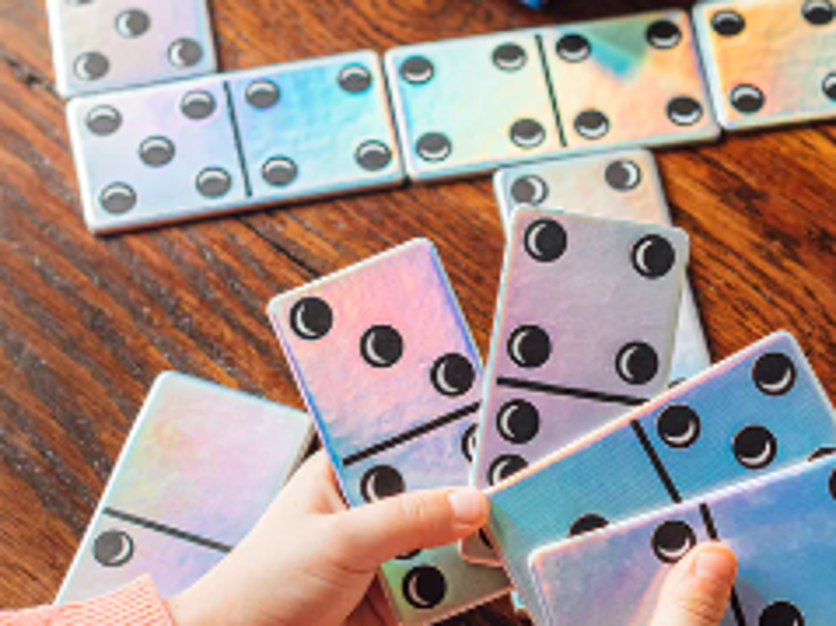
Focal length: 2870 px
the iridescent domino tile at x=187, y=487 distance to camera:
0.765 m.
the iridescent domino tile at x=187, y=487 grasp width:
0.041 m.
